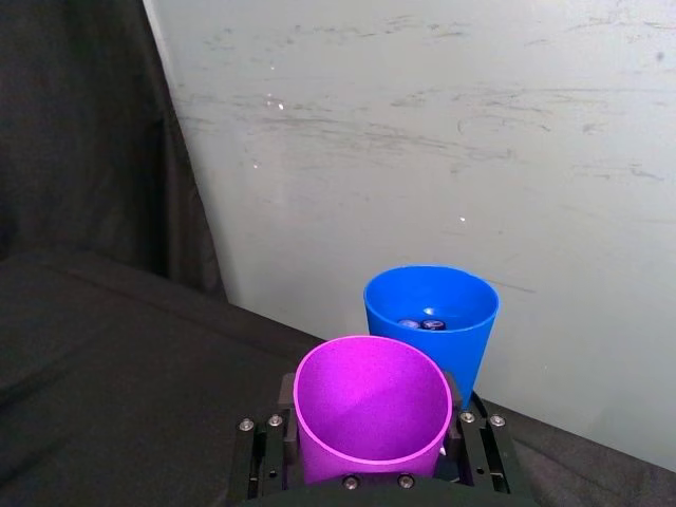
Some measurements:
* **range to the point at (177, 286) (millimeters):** 558
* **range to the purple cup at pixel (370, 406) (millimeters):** 165
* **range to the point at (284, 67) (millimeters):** 651
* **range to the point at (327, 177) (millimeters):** 698
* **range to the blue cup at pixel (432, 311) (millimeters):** 230
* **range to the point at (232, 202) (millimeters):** 878
